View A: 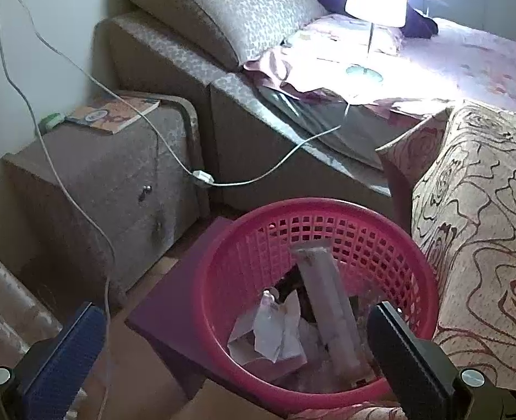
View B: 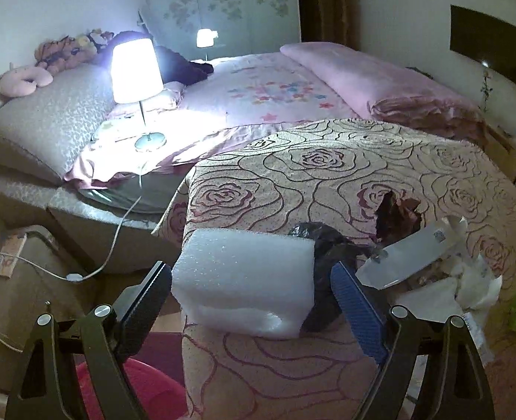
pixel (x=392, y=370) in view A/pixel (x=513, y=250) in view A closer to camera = pixel (x=392, y=370) in view A
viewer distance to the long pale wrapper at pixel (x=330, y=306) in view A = 32.0 centimeters
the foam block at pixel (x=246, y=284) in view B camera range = 11.1 centimeters
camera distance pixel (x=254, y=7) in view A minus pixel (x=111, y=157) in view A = 24.4 centimeters
